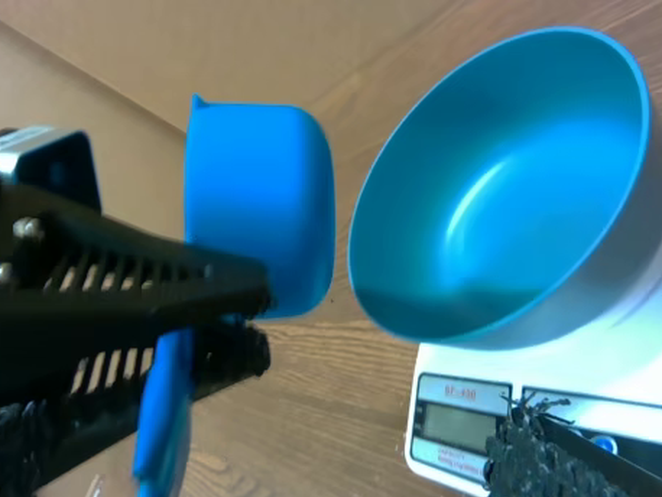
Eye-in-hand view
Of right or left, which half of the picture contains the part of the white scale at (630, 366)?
right
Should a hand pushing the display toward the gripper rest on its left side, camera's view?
no
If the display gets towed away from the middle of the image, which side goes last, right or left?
left
